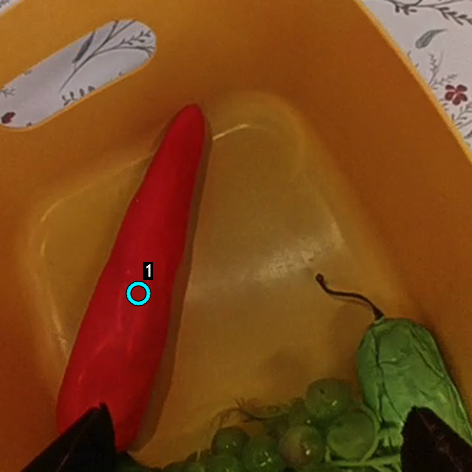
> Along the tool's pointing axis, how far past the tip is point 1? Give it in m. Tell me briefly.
0.088m.
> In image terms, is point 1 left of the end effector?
Yes.
